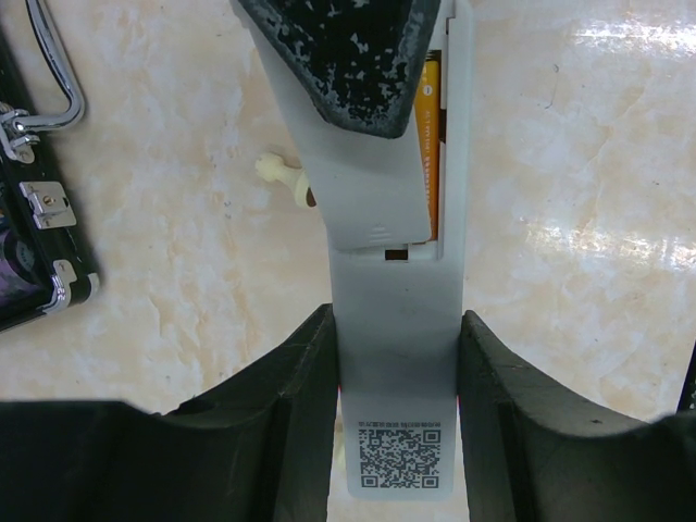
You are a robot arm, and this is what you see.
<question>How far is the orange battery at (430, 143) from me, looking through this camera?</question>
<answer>around 10.8 cm</answer>
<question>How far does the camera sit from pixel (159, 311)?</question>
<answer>around 31.3 cm</answer>
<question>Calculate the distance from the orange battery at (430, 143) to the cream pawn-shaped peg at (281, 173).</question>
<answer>around 16.4 cm</answer>
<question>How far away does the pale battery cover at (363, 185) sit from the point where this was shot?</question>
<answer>around 10.4 cm</answer>
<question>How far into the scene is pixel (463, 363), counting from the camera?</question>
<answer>around 11.8 cm</answer>
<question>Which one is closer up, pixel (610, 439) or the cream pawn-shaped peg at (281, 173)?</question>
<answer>pixel (610, 439)</answer>
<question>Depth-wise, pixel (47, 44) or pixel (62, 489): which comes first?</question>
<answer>pixel (62, 489)</answer>
